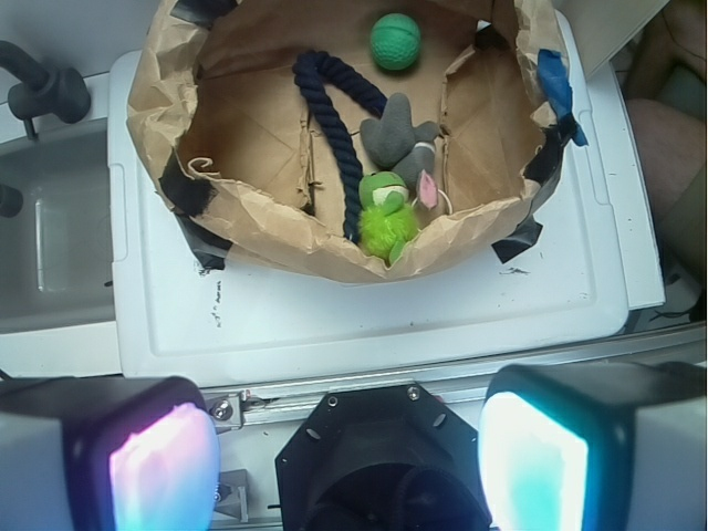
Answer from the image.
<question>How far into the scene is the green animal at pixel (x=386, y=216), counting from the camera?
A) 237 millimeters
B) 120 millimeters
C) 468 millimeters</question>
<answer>A</answer>
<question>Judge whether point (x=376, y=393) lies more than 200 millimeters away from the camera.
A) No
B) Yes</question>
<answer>B</answer>
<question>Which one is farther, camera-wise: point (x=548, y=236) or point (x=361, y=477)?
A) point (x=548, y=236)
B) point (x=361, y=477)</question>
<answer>A</answer>
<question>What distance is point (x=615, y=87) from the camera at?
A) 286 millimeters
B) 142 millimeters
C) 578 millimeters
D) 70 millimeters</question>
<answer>A</answer>
